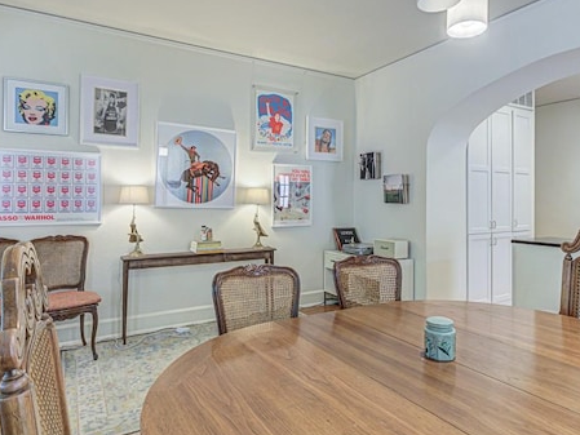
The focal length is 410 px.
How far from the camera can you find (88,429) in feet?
7.43

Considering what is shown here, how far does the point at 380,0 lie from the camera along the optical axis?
2972 millimetres

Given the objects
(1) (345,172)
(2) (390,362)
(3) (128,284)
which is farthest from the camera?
(1) (345,172)

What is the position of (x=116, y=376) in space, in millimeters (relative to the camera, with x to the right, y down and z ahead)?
(-1197, 1104, 2927)

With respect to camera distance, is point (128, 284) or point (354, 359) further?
point (128, 284)

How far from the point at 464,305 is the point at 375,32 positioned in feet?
8.51

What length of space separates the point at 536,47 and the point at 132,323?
4.07 meters

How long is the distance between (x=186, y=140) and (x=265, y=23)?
4.30 feet

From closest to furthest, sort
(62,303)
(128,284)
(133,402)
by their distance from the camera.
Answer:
(133,402) < (62,303) < (128,284)

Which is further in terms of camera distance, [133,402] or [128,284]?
[128,284]

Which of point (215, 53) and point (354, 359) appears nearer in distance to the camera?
point (354, 359)

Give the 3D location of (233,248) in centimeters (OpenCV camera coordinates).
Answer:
(-58, 32, 423)

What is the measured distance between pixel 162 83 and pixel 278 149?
132 centimetres

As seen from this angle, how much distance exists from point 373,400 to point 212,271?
3.27 meters

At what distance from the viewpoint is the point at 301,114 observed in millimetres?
4591

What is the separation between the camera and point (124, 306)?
3519 millimetres

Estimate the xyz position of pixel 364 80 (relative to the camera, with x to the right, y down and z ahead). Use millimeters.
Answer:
(899, -1634, 4746)

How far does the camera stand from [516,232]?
15.1 feet

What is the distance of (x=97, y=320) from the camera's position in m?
3.36

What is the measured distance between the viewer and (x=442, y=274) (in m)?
4.01

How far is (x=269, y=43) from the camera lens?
12.6 ft

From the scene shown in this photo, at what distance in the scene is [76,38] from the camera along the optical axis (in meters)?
3.53

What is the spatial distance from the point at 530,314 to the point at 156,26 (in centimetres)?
354
